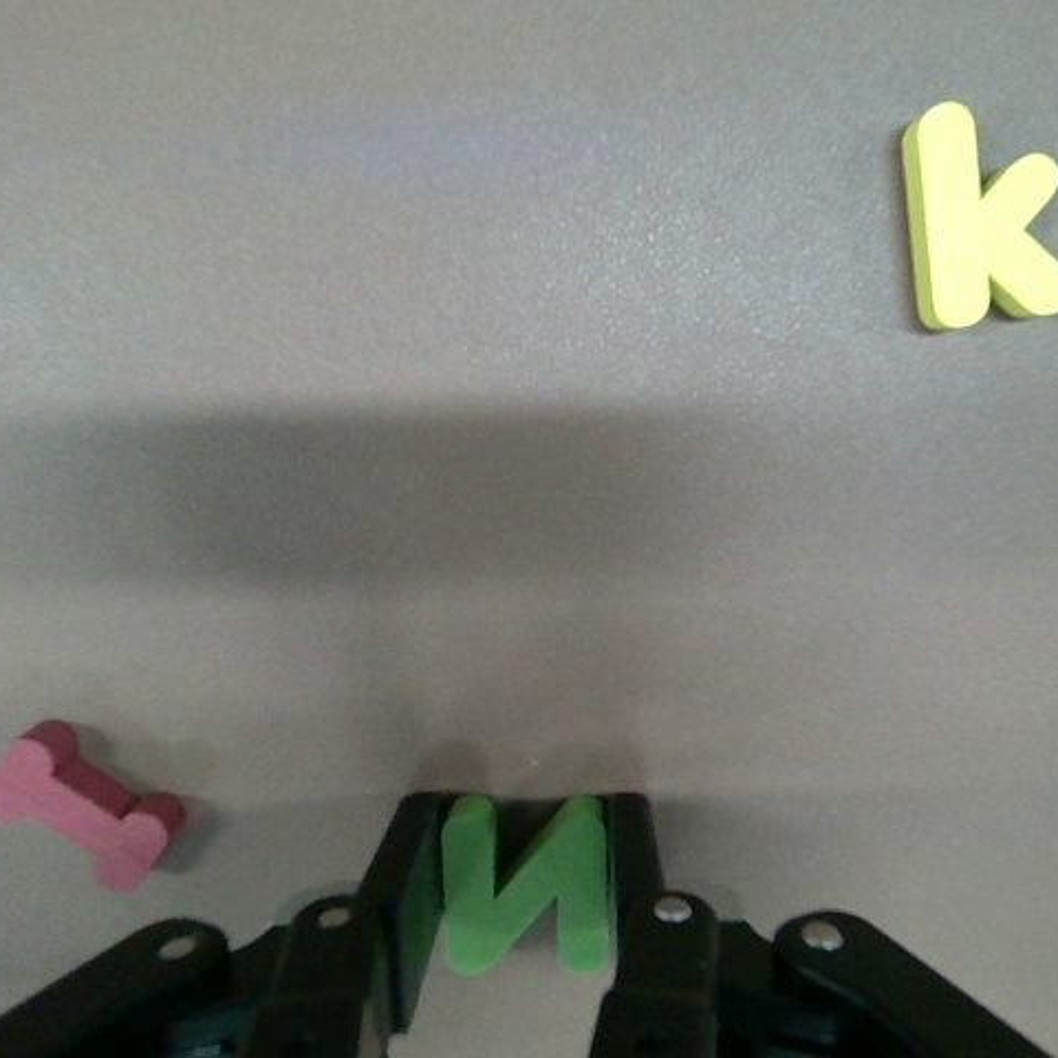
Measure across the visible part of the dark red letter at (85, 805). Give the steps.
Actual size ≈ 3.2 cm
Edge pixels: (6, 752), (159, 856)
Size in pixels = sqrt((159 - 6)^2 + (856 - 752)^2) = 185 px
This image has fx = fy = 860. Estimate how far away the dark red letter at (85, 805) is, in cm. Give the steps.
Distance = focal length * actual size / size in pixels = 860 * 3.2 / 185 = 14.9 cm
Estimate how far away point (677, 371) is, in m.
0.141
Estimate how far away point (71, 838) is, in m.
0.149
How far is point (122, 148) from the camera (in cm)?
13.6
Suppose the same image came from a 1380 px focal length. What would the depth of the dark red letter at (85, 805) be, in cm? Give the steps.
Distance = focal length * actual size / size in pixels = 1380 * 3.2 / 185 = 23.9 cm
